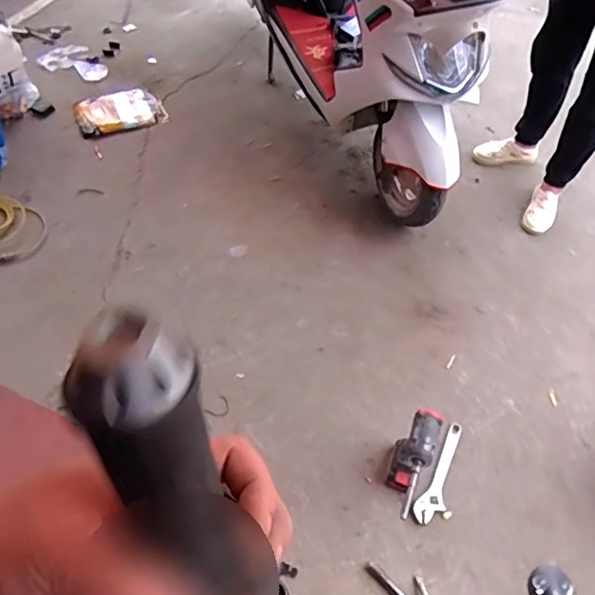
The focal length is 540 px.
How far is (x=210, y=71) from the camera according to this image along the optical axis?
192.9 centimetres

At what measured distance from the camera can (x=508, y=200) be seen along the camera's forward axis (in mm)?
1708

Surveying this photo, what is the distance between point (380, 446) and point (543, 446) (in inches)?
16.11

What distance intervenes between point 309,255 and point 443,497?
76.3cm

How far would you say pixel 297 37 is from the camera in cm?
150.9

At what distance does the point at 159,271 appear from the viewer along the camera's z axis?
62.07 inches

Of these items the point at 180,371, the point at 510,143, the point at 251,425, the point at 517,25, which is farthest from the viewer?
the point at 517,25

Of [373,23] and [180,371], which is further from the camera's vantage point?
[373,23]

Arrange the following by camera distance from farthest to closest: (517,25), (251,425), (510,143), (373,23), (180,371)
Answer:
(517,25)
(510,143)
(251,425)
(373,23)
(180,371)

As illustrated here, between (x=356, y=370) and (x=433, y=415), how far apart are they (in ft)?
1.066

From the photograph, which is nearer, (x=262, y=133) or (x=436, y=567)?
(x=436, y=567)

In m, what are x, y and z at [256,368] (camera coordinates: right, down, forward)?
(-0.112, 0.195, 1.468)

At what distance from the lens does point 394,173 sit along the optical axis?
154.9 centimetres

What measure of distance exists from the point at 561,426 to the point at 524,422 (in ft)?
0.299

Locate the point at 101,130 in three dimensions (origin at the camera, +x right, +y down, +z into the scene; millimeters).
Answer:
(-634, -539, 1739)

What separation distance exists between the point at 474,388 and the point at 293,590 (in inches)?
26.52

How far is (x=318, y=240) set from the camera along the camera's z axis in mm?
1649

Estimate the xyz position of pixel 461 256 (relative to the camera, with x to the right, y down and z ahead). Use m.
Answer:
(0.489, -0.121, 1.605)

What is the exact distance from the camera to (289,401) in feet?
4.677

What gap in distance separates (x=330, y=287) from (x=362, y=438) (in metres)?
0.447

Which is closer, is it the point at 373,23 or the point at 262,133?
the point at 373,23

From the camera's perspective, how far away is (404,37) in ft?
3.760

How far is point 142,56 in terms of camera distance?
1.872 meters
